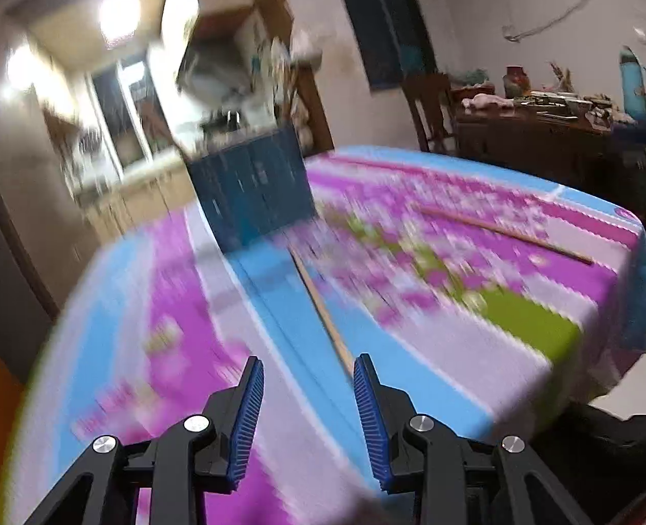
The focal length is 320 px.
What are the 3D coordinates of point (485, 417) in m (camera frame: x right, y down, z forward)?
(0.090, 0.082, 0.141)

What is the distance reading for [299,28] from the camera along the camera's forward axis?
1.33 m

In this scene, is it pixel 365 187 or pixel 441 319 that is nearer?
pixel 441 319

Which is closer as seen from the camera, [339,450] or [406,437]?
[406,437]

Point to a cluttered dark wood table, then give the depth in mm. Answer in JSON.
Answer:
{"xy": [537, 121], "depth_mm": 786}

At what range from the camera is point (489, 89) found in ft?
5.79

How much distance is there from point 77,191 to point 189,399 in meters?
3.07

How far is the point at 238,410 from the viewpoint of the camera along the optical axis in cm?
8.1

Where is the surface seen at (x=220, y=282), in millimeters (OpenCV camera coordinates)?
(-116, 22, 346)

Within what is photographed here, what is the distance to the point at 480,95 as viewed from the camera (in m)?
1.19

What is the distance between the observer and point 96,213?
1.55 m

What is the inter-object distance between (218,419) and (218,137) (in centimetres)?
242.8

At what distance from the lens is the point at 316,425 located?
166mm

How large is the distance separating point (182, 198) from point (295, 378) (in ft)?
10.29

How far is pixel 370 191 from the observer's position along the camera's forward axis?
0.49 m

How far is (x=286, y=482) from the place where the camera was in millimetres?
136

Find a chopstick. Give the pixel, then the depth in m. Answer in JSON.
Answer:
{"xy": [323, 306], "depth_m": 0.263}

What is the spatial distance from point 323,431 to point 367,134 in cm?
184.3

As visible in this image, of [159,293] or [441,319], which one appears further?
[159,293]
